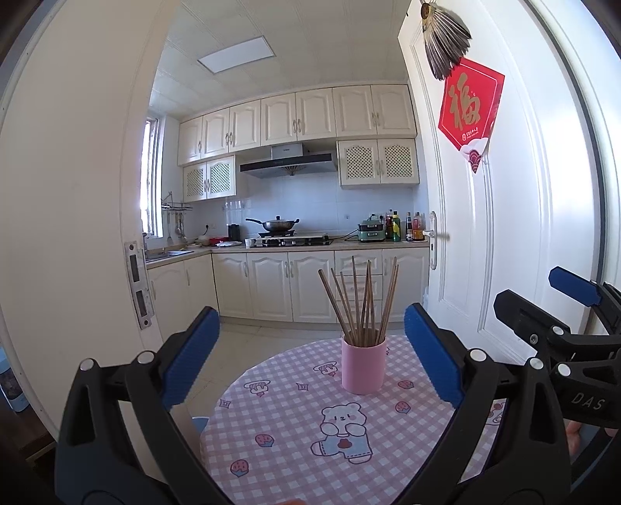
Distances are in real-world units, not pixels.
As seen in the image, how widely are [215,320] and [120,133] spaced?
0.341 m

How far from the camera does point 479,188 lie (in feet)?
1.896

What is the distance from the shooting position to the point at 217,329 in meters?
0.107

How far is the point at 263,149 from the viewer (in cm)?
223.5

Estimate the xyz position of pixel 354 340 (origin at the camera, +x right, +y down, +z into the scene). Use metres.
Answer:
(0.076, 0.182, 0.404)

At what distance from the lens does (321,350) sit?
53.4cm

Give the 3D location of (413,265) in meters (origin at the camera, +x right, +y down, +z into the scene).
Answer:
(0.830, 0.215, 1.861)

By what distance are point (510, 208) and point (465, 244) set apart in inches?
10.09

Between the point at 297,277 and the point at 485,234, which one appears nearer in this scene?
the point at 485,234

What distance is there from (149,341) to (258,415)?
220 millimetres

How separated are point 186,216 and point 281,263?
4.617 ft

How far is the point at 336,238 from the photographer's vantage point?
2421 millimetres

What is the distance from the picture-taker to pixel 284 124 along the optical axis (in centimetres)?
210.9

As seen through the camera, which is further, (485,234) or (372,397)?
(485,234)

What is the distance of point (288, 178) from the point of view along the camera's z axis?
8.362 feet

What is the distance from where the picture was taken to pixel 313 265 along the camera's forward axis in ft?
6.660

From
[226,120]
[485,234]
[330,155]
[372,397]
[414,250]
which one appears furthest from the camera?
[226,120]

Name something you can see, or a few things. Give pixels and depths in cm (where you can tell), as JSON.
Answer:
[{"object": "pink cup", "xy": [363, 365], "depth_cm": 35.8}, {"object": "wok", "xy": [278, 225], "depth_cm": 228.6}, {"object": "white door", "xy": [516, 218], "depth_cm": 42.6}, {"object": "pink checked cloth", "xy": [295, 451]}]
